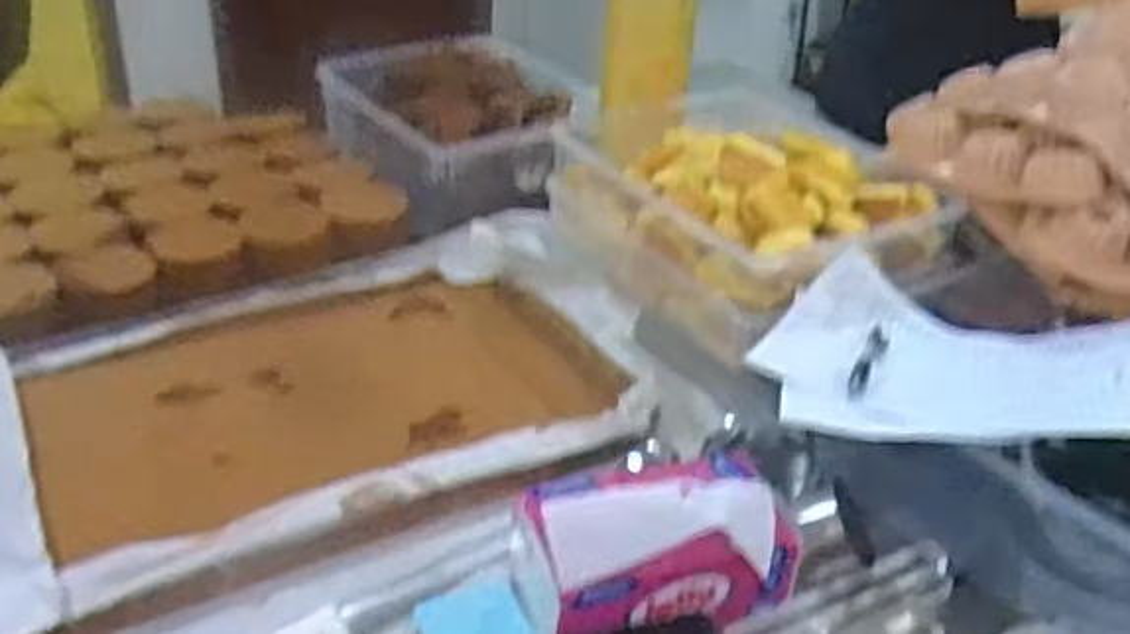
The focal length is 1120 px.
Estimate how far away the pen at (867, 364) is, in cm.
93.6
